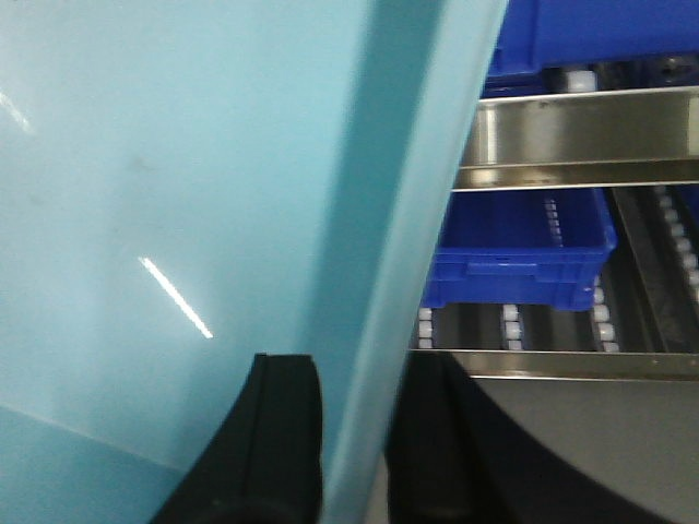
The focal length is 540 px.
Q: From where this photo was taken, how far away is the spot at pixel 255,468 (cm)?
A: Measured from the camera, the spot at pixel 255,468 is 7.4 centimetres away.
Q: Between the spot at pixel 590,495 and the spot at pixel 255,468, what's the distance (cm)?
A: A straight line from the spot at pixel 590,495 to the spot at pixel 255,468 would be 4.3 centimetres long.
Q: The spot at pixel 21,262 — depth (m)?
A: The spot at pixel 21,262 is at a depth of 0.185 metres.
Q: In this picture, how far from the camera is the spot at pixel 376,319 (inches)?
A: The camera is separated from the spot at pixel 376,319 by 4.4 inches.
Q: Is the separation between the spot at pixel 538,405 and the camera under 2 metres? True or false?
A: true
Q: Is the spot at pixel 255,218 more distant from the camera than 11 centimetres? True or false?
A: true
